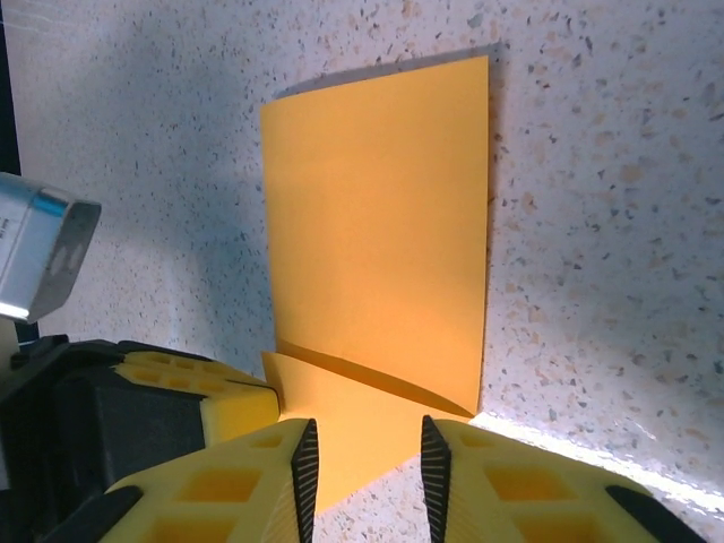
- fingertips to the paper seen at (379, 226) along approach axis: 7.5 cm
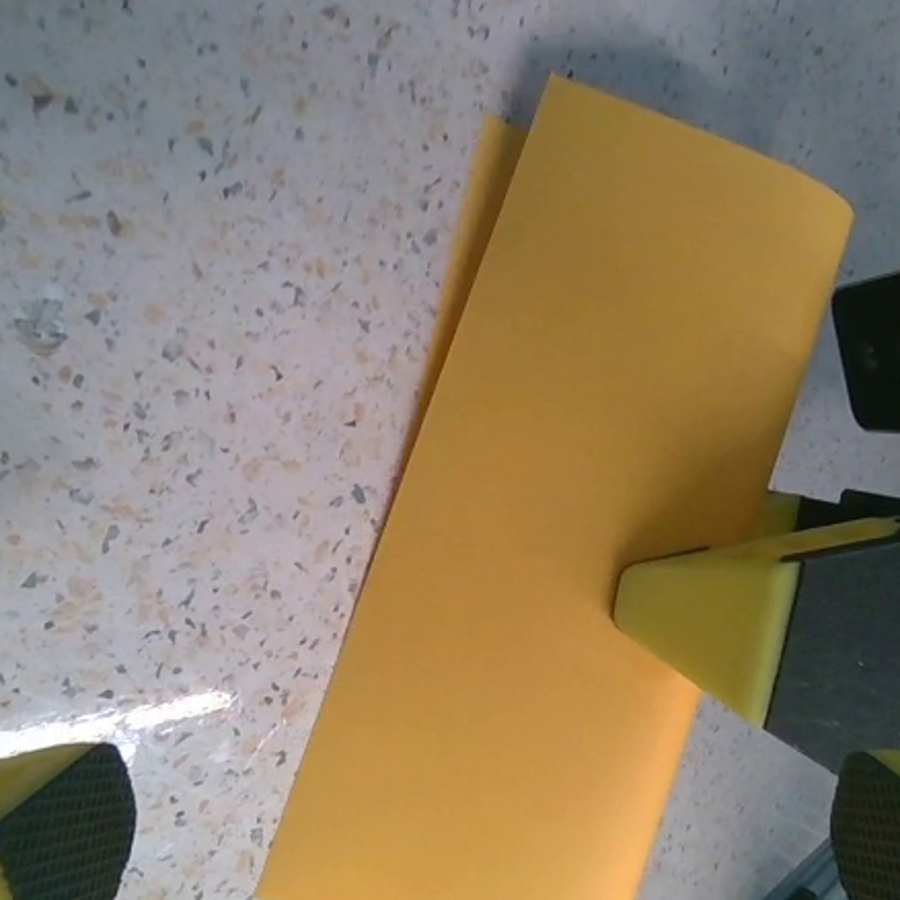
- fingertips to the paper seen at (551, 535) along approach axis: 9.3 cm
